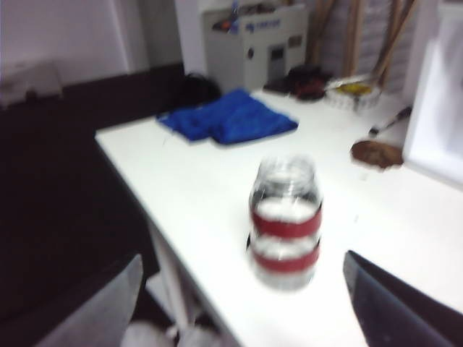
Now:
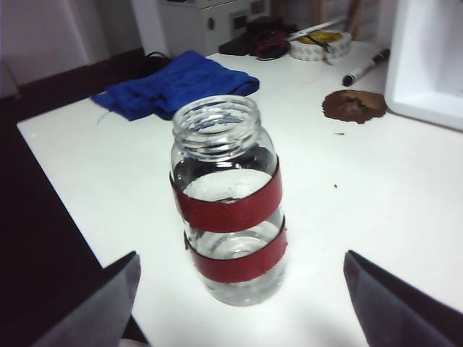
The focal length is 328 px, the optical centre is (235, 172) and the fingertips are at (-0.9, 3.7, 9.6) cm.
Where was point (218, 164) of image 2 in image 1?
[283, 197]
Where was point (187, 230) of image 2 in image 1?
[252, 236]
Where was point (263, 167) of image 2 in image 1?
[311, 203]
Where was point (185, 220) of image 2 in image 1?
[255, 229]
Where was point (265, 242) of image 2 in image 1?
[305, 253]
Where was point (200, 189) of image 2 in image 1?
[269, 211]
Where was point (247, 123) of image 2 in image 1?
[306, 175]
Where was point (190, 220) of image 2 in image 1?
[258, 230]
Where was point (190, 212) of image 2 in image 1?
[260, 225]
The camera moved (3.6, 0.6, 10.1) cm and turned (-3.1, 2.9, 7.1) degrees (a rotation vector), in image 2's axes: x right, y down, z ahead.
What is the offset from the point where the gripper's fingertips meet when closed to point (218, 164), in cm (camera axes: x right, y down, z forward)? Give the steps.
Same point in image 1: (283, 197)
Lens distortion: small
With the camera's turn undone = (283, 197) rotated by (3.1, -2.9, -7.1) degrees = (268, 174)
Parallax in x = 268 - 218 = 50 px
Pixels from centre = 268 - 235 = 33 px
Depth = (focal length * move right - pixels from centre * move ahead) / parallax = (328 * 3.6 - 33 * 10.1) / 50 = (1180.8 - 333.3) / 50 = 847.5 / 50 = 16.9 cm
Right of the camera = (x - centre x) * depth / focal length = (218 - 235) * 16.9 / 328 = -0.9 cm
Down from the camera = (y - centre y) * depth / focal length = (164 - 172) * 16.9 / 328 = -0.4 cm
From the fingertips = (right, down, depth) - fingertips = (-0.9, -0.4, 16.9) - (-0.9, 3.7, 9.6) = (0.0, -4.1, 7.3) cm
Between the fingers? no
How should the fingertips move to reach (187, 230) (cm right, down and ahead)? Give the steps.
Same point in image 1: (252, 236)
Lens distortion: small
With the camera's turn undone = (252, 236) rotated by (3.1, -2.9, -7.1) degrees = (242, 216)
Parallax in x = 242 - 187 = 55 px
Pixels from centre = 242 - 235 = 7 px
Depth = (focal length * move right - pixels from centre * move ahead) / parallax = (328 * 3.6 - 7 * 10.1) / 55 = (1180.8 - 70.7) / 55 = 1110.1 / 55 = 20.2 cm
Right of the camera = (x - centre x) * depth / focal length = (187 - 235) * 20.2 / 328 = -3.0 cm
Down from the camera = (y - centre y) * depth / focal length = (230 - 172) * 20.2 / 328 = 3.6 cm
From the fingertips = (right, down, depth) - fingertips = (-3.0, 3.6, 20.2) - (-0.9, 3.7, 9.6) = (-2.1, -0.1, 10.6) cm
Between the fingers? no
